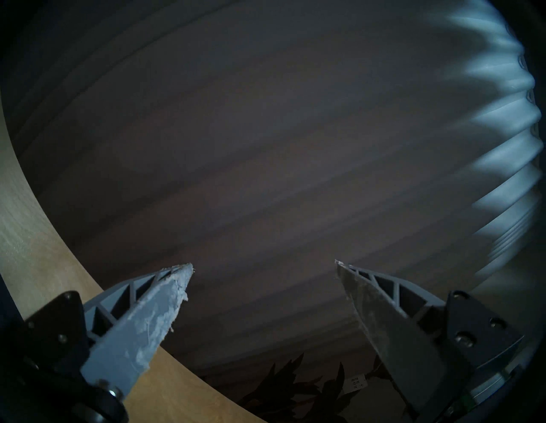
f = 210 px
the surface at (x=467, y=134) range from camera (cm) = 75
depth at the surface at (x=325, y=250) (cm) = 87
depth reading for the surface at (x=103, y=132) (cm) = 61
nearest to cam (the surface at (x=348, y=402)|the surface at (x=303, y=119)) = surface at (x=303, y=119)
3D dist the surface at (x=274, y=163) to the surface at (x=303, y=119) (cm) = 18
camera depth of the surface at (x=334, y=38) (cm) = 58
